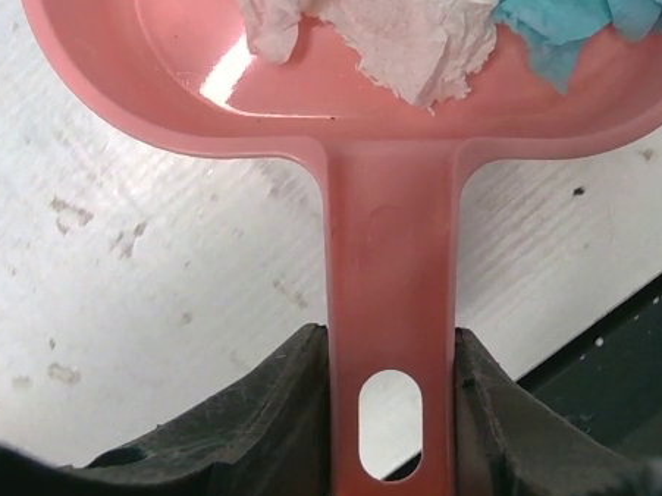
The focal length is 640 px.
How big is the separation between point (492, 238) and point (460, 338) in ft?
0.304

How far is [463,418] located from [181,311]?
163 mm

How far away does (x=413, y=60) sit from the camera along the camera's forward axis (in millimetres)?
141

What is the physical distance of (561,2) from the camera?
0.129 m

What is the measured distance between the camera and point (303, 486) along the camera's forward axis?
0.095 m

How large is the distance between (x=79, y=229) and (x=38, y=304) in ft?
0.108

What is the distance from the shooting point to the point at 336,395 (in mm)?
124

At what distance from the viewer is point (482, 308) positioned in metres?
0.219

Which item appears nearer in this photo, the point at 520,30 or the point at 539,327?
the point at 520,30

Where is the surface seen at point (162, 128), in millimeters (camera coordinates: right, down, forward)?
(-31, -23, 126)

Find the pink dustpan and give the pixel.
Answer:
[380, 141]

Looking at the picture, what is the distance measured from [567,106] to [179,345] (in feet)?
0.525

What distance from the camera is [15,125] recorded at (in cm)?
22.4

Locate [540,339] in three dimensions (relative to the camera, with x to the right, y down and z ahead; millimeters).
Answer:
(75, 33, 219)

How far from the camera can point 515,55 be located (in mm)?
142

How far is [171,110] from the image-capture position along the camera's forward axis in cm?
14.2

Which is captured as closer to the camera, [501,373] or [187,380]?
[501,373]

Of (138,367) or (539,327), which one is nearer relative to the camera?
(539,327)
